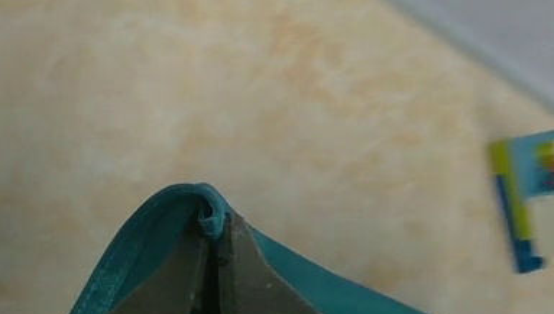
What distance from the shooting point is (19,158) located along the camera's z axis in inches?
15.22

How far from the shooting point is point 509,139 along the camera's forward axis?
625 mm

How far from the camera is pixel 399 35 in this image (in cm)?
60.8

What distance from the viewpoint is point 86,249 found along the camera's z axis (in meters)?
0.399

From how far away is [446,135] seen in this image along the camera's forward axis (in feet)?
2.013

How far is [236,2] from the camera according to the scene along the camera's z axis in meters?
0.509

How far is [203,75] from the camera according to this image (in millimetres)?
476

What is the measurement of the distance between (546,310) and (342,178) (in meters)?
0.271

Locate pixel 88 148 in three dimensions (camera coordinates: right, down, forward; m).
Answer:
(-0.128, -0.006, 0.414)

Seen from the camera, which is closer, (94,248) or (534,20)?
(94,248)

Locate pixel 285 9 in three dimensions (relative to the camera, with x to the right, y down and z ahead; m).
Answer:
(0.006, -0.126, 0.536)

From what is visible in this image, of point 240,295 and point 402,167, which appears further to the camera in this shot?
point 402,167

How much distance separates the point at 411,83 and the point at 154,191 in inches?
11.29

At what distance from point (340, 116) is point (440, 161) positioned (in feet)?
0.394

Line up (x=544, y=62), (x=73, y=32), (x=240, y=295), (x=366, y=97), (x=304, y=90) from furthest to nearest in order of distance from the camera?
(x=544, y=62), (x=366, y=97), (x=304, y=90), (x=73, y=32), (x=240, y=295)

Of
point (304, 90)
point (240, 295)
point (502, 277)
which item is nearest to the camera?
point (240, 295)

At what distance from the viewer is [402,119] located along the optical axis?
58.6cm

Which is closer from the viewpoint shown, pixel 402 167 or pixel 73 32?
pixel 73 32

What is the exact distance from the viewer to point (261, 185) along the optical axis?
48.5cm

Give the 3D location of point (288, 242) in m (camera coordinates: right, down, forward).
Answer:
(0.008, 0.066, 0.488)

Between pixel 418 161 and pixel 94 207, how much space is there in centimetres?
30.8

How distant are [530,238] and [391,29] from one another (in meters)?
0.247

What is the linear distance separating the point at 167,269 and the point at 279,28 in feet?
1.449
